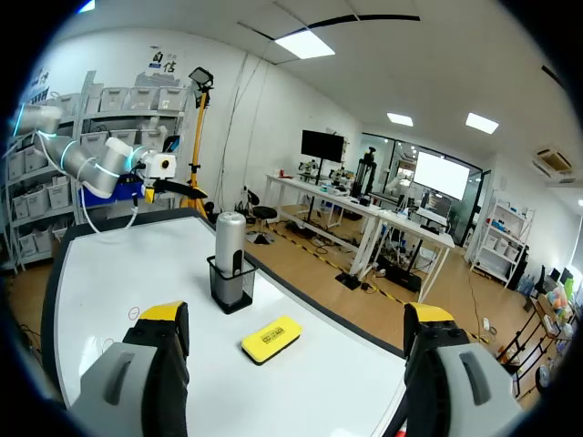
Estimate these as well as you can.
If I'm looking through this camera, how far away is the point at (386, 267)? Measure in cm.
221 centimetres
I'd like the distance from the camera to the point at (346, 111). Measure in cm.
440 centimetres
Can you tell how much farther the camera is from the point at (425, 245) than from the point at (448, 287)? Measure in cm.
133 centimetres
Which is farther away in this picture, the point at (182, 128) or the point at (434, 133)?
the point at (434, 133)
